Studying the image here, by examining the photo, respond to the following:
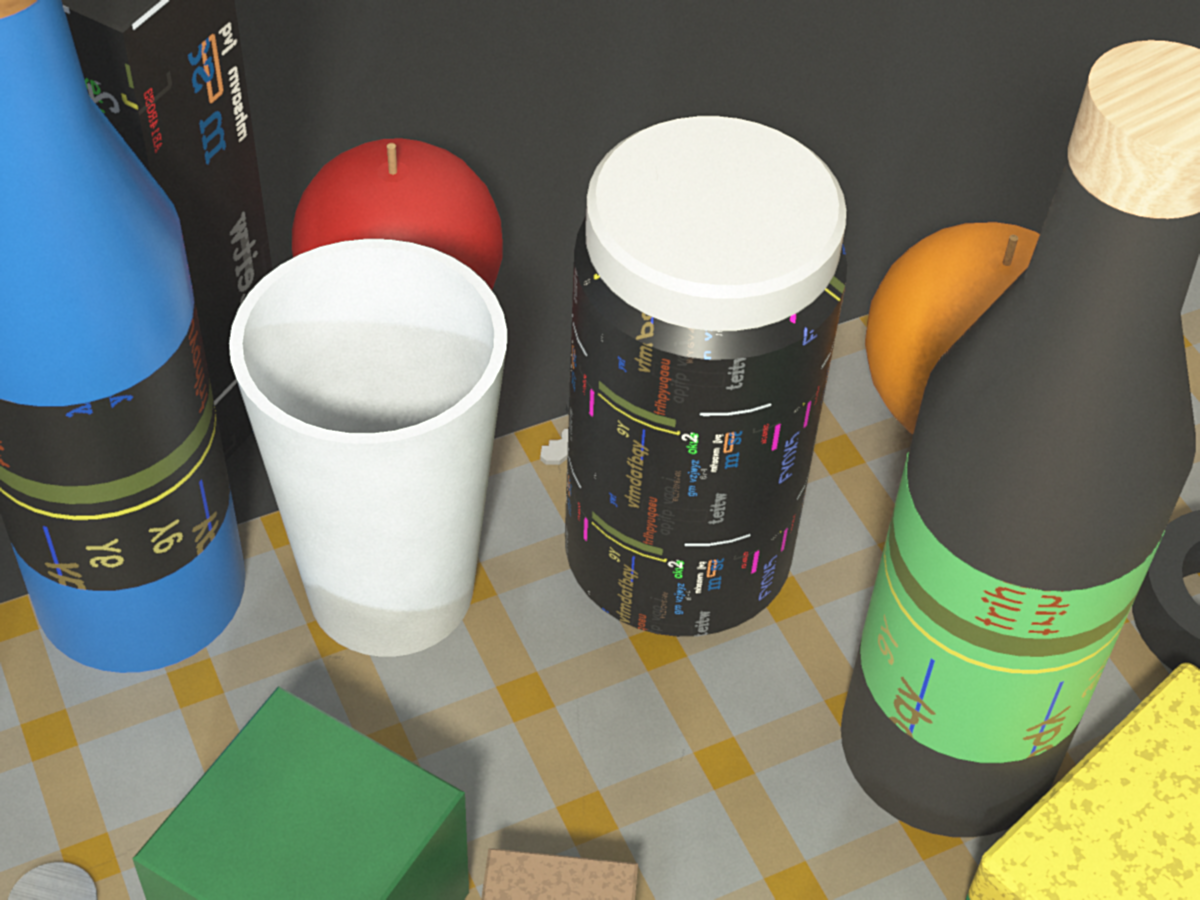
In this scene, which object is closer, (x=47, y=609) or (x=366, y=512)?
(x=366, y=512)

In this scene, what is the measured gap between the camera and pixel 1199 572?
56.8 cm

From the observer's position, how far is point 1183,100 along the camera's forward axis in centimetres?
34.9

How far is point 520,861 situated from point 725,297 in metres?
0.15

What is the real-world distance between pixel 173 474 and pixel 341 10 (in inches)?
11.56

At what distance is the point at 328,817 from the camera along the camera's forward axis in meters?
0.45

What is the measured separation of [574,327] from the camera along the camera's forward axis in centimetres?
48.1

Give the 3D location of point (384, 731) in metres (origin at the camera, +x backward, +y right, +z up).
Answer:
(-0.525, -0.059, -0.077)

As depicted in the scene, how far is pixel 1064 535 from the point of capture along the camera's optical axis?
1.331 ft

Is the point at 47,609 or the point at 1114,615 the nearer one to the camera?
the point at 1114,615

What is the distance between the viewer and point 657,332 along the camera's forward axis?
451 millimetres

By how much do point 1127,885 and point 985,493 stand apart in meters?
0.13

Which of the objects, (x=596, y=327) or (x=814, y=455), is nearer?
(x=596, y=327)

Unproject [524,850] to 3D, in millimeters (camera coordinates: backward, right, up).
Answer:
(-504, -20, -105)

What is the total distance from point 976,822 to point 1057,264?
0.613 ft

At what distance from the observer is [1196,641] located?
0.53 m

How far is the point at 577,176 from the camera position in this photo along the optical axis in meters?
0.67
